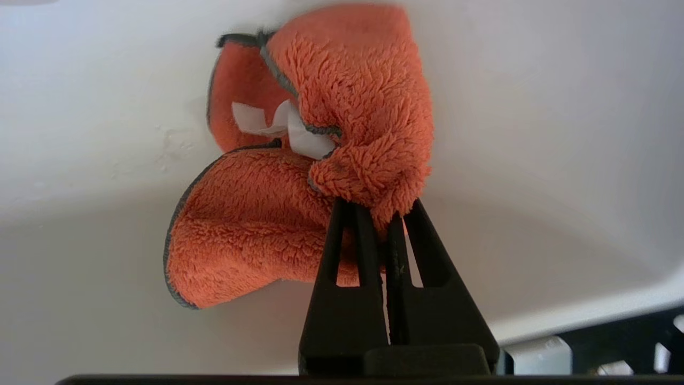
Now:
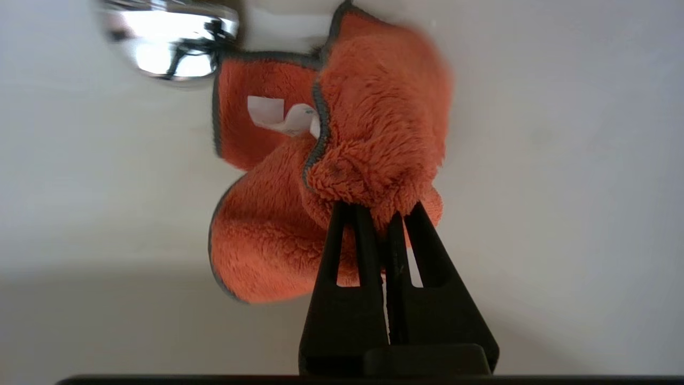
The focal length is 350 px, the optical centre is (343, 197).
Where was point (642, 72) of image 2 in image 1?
out of view
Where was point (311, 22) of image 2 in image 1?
out of view
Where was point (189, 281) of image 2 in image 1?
[110, 219]
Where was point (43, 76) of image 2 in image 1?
out of view
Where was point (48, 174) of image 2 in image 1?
out of view
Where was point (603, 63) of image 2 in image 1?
out of view
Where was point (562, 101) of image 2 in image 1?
out of view
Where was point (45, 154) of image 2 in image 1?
out of view
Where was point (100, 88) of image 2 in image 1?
out of view
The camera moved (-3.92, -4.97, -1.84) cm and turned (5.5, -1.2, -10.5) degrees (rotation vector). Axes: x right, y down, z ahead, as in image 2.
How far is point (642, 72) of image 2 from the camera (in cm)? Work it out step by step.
Match in image 1: out of view, so can't triangulate
Depth ~ 18.3 cm
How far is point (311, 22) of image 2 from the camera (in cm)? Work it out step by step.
Match in image 1: out of view, so can't triangulate
Depth ~ 20.0 cm
